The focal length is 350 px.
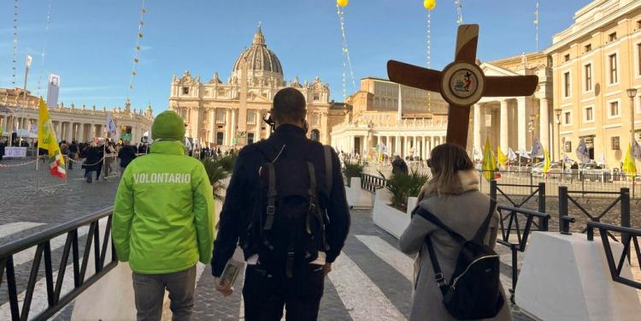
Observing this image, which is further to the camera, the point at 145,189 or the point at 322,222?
the point at 145,189

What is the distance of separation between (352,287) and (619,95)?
32705 mm

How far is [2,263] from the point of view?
175 centimetres

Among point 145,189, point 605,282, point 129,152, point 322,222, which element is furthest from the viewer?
point 129,152

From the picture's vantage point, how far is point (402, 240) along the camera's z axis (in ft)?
6.98

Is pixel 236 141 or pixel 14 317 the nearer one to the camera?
pixel 14 317

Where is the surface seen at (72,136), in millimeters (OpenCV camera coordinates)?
(-49222, -4744, 69875)

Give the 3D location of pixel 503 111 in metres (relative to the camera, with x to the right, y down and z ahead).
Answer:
(23.28, -6.19, 44.75)

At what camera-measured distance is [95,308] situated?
119 inches

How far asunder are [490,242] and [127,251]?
2348 mm

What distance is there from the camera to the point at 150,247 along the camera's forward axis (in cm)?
227

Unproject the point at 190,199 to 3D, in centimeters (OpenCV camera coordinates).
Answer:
(-88, 27, 239)

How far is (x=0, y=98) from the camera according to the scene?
216 ft

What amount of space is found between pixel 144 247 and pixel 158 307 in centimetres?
45

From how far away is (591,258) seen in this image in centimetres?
308

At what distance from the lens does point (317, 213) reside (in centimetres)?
182

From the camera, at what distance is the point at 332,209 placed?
204 cm

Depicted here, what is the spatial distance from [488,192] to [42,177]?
20629mm

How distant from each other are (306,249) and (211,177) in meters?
6.27

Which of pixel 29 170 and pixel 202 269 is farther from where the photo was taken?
pixel 29 170

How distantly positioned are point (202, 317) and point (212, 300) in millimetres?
438

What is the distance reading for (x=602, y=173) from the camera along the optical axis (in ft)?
58.3

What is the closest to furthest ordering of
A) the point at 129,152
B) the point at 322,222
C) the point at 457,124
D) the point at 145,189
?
the point at 322,222
the point at 145,189
the point at 457,124
the point at 129,152
